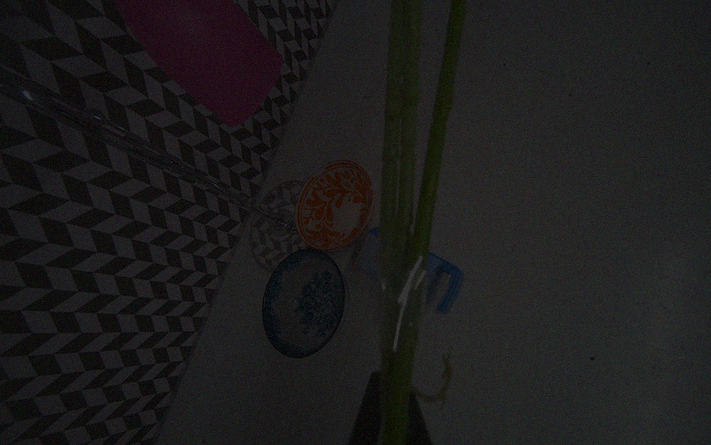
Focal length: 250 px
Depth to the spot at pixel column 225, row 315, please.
41.2 cm

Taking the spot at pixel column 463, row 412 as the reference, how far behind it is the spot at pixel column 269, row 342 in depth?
11.2 cm

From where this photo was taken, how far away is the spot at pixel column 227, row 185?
44.4 cm

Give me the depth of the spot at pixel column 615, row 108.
27.2 cm

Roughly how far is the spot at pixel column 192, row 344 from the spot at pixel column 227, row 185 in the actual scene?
27.6 cm

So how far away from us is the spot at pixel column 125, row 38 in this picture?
30.7 cm

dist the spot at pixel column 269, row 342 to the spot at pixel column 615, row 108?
51.1 cm

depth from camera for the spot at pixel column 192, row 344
44.7 cm

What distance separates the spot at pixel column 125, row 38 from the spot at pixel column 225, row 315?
37.0 cm

